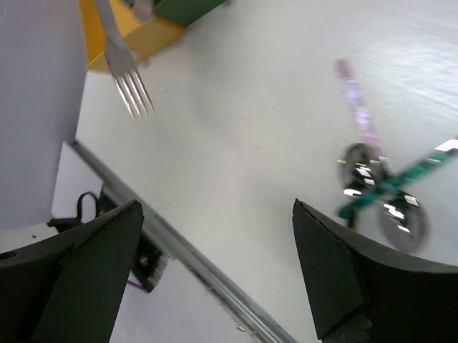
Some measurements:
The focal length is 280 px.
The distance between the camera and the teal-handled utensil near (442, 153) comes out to 10.2 inches.
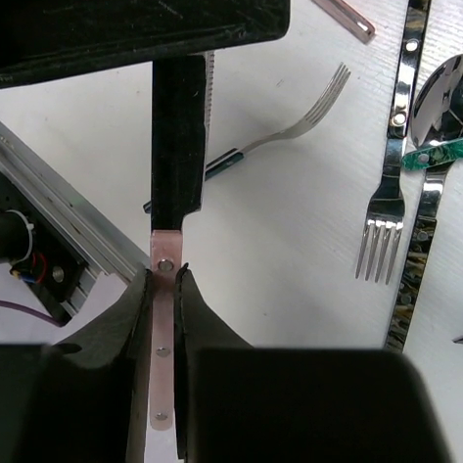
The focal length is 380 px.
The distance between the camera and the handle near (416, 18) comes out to 9.5 inches.
